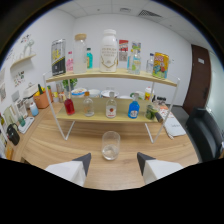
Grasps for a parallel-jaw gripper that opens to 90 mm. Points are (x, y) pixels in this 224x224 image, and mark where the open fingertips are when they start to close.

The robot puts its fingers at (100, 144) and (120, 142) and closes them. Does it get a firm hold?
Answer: Yes

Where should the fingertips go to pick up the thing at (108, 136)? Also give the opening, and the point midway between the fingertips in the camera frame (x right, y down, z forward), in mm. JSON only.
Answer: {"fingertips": [[99, 142], [122, 143]], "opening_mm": 81, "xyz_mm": [-4, 110, 300]}

